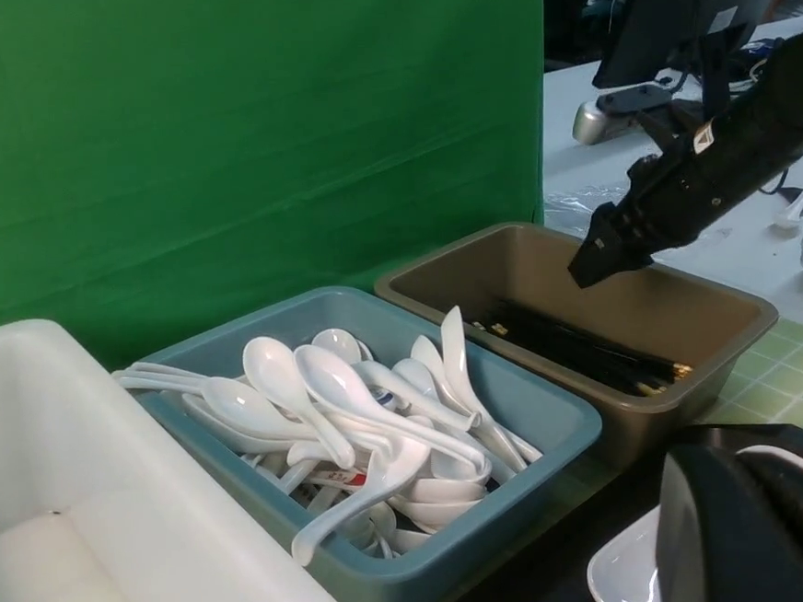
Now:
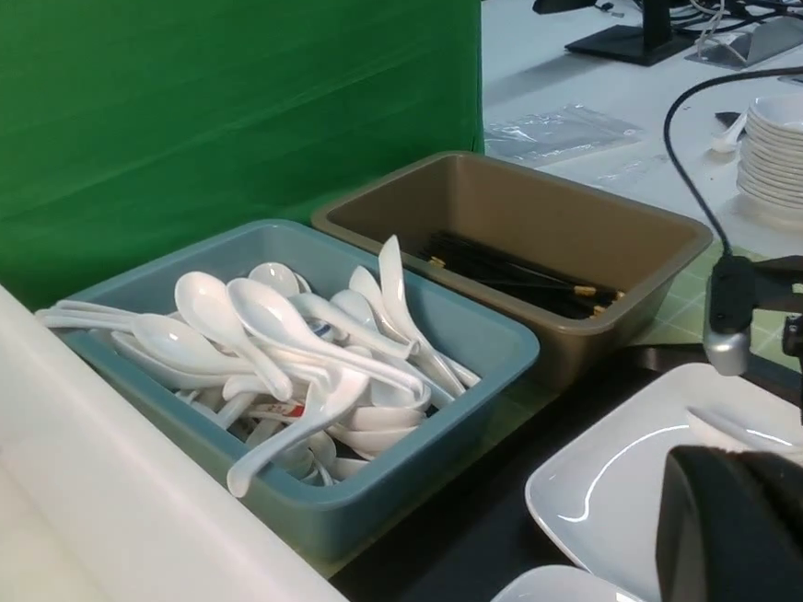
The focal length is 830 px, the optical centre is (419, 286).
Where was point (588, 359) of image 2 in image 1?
[651, 437]
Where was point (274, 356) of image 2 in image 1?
[337, 423]
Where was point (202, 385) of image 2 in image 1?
[266, 449]
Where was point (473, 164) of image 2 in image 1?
[533, 235]
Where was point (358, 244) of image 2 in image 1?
[420, 313]
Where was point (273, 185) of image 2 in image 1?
[339, 253]
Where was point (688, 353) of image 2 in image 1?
[754, 435]
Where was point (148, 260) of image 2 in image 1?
[218, 325]
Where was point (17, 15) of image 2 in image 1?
[111, 92]
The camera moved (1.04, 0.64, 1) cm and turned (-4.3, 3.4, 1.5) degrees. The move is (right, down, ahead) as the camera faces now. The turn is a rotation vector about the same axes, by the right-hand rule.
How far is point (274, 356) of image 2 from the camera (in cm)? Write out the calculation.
In image 1: (337, 423)
Lens distortion: small
With the camera's turn undone = (337, 423) rotated by (4.3, -3.4, -1.5) degrees = (291, 363)
Shift in x = 291 - 274 = 17 px
Pixels from centre = 291 - 419 = -128 px
Depth = (focal length * move right - pixels from centre * move ahead) / shift = (830 * 1.04 - (-128) * 1) / 17 = (863.2 - (-128)) / 17 = 991.2 / 17 = 58.3 cm
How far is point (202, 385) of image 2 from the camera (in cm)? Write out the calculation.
In image 1: (266, 449)
Lens distortion: small
With the camera's turn undone = (266, 449) rotated by (4.3, -3.4, -1.5) degrees = (220, 391)
Shift in x = 220 - 202 = 18 px
Pixels from centre = 220 - 419 = -199 px
Depth = (focal length * move right - pixels from centre * move ahead) / shift = (830 * 1.04 - (-199) * 1) / 18 = (863.2 - (-199)) / 18 = 1062.2 / 18 = 59.0 cm
